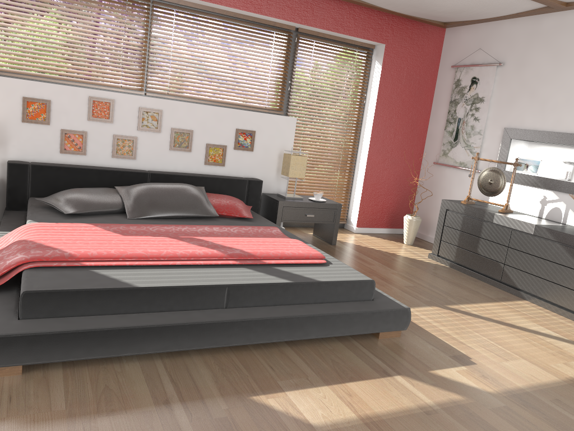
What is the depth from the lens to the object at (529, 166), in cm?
480.1
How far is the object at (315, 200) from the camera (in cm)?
495.9
